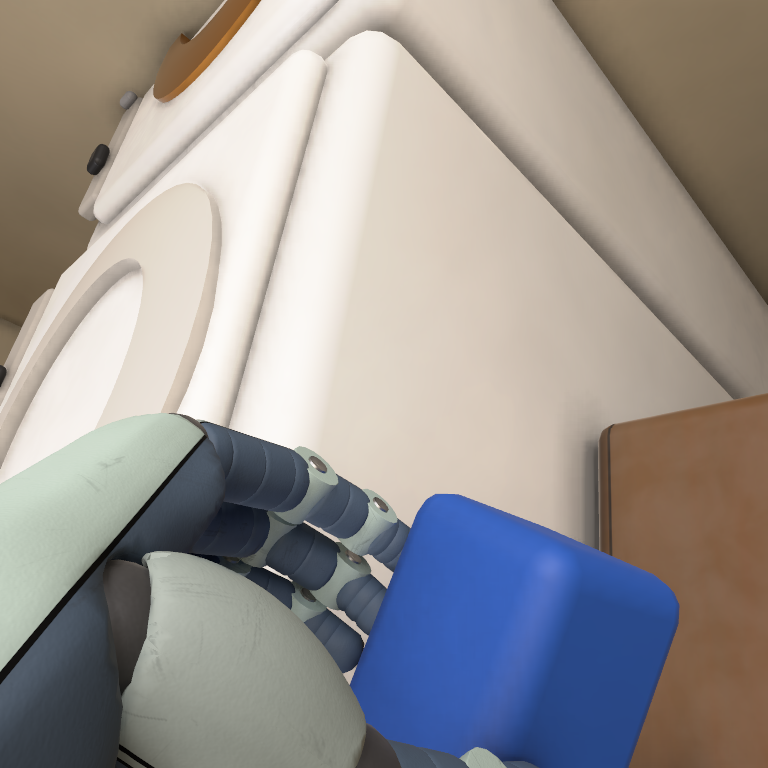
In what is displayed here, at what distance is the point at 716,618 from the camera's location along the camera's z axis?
38.9 cm

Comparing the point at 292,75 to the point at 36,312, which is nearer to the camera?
the point at 292,75

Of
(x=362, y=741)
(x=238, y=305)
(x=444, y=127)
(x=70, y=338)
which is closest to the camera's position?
(x=362, y=741)

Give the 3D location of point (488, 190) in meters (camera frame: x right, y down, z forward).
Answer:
(0.082, -0.152, 0.503)

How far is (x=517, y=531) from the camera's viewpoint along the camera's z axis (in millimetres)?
133

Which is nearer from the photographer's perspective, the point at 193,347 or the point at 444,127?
the point at 193,347

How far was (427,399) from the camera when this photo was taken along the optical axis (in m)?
0.39

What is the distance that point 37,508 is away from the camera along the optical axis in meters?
0.07

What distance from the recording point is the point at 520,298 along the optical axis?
1.635 feet

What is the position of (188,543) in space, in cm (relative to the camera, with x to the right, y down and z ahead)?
(-3.0, 2.4, 9.7)

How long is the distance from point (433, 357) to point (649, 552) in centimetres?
20.2

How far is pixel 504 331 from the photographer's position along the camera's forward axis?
0.47m

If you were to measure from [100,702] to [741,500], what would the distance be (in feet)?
1.41

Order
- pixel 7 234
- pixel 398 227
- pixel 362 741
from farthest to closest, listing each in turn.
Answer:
pixel 7 234 → pixel 398 227 → pixel 362 741

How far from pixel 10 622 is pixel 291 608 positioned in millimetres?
106

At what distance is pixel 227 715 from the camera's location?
0.07m

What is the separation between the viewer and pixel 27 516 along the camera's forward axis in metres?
0.07

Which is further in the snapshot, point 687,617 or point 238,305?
point 687,617

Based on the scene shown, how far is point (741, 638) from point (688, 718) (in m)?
0.06

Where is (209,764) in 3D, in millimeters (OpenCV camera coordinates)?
(-20, 43, 71)

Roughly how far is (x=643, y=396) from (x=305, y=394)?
1.382 ft

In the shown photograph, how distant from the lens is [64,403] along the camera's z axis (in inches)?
19.40

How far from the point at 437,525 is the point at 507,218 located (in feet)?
1.35
